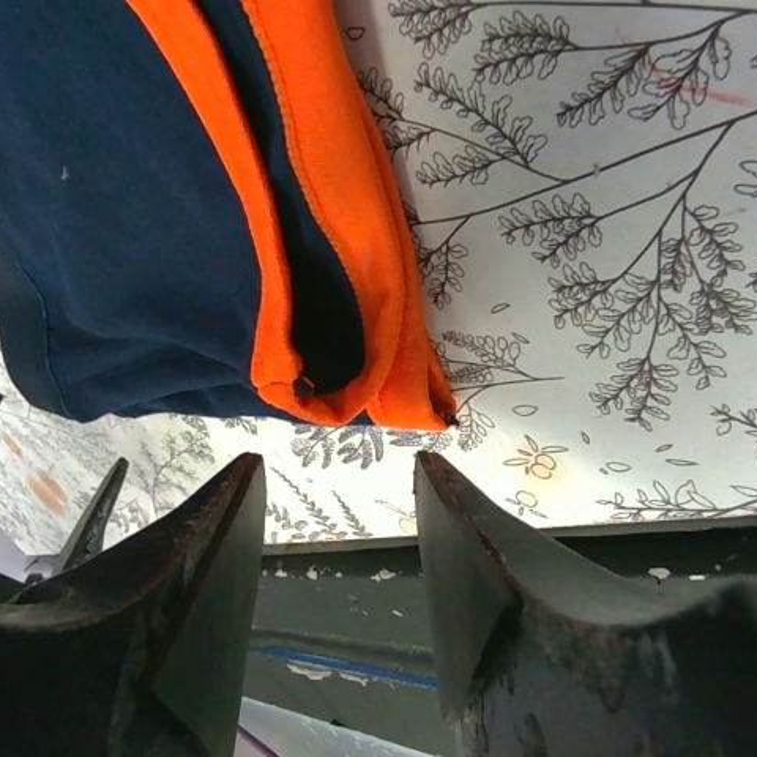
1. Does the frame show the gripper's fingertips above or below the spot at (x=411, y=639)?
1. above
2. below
1
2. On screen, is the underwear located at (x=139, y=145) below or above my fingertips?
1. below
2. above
2
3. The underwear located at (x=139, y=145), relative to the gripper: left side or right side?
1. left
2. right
1
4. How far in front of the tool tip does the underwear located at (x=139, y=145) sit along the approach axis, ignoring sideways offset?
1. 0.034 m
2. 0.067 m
2
